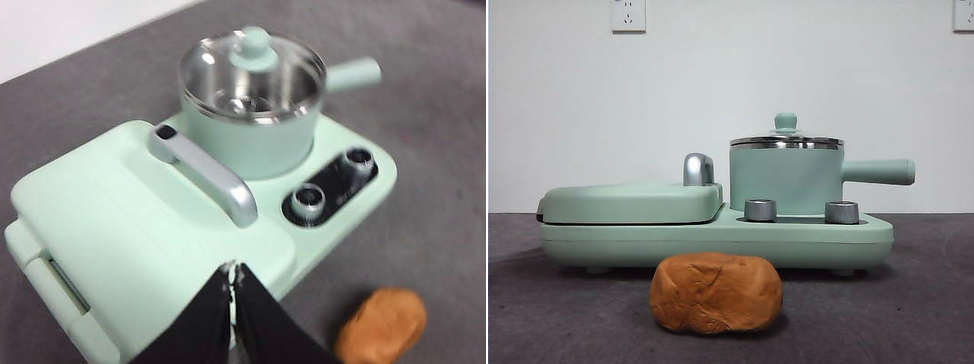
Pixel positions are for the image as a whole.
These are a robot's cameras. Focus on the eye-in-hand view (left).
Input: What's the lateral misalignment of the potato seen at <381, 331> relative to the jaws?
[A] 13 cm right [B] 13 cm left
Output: [A] 13 cm right
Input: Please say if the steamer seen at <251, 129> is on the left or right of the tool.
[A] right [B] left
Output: [A] right
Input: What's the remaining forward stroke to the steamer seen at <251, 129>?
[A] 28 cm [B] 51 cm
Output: [A] 28 cm
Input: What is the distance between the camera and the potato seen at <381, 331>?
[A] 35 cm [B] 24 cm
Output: [A] 35 cm
